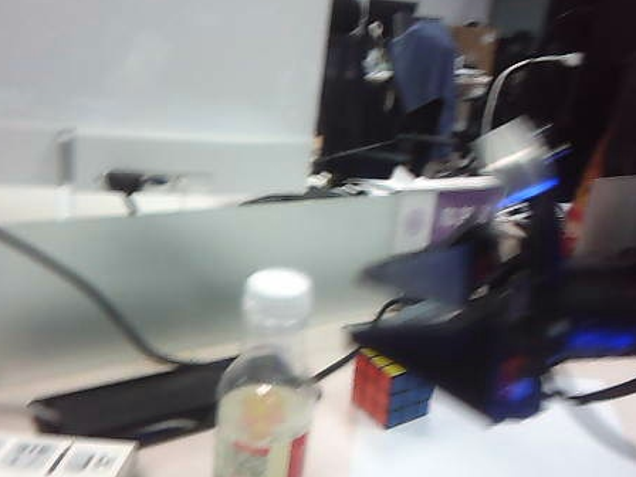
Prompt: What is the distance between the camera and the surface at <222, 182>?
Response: ~83.8 cm

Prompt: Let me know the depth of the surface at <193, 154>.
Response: ~81.4 cm

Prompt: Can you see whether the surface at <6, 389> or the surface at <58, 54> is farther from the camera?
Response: The surface at <58, 54>

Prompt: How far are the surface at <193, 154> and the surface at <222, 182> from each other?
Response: ~5.2 cm

